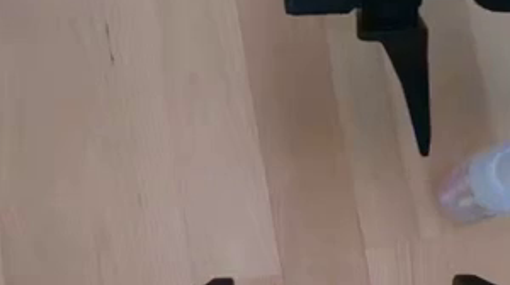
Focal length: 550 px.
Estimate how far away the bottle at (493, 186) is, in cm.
26.7
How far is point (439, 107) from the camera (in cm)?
33.2
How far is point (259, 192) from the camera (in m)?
0.306
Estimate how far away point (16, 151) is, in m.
0.291
